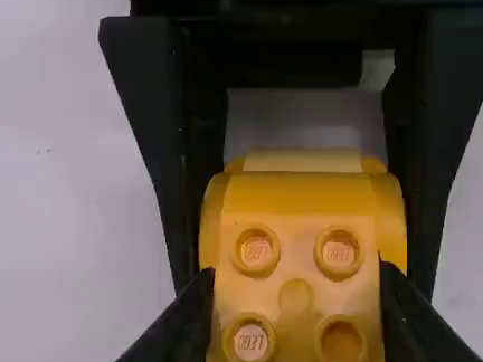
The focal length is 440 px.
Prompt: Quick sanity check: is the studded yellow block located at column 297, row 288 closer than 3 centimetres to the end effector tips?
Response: Yes.

